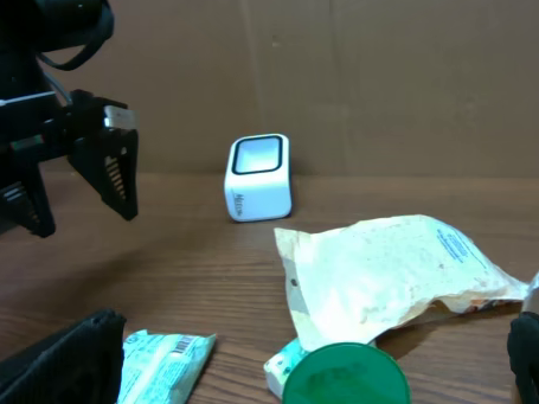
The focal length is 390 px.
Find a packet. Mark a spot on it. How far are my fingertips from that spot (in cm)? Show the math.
Where the fingertips would meet: at (324, 330), depth ~ 9.5 cm
Packet: at (370, 271), depth ~ 33.5 cm
Ahead = object depth - fingertip depth = 33.5 - 9.5 = 24.0 cm
Right of the fingertips ~ 3.9 cm
Down from the fingertips ~ 3.7 cm
Straight-line distance = sqrt(ahead**2 + right**2 + down**2) = sqrt(24.0**2 + 3.9**2 + 3.7**2) = 24.6 cm
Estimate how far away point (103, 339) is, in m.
0.09
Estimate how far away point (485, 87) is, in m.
0.54
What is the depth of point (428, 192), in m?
0.56
